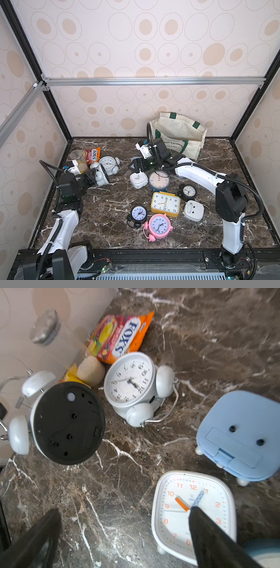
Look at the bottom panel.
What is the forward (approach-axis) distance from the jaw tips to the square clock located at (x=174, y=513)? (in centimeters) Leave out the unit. 7.1
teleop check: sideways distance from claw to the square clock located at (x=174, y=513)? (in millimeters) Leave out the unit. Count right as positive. 63
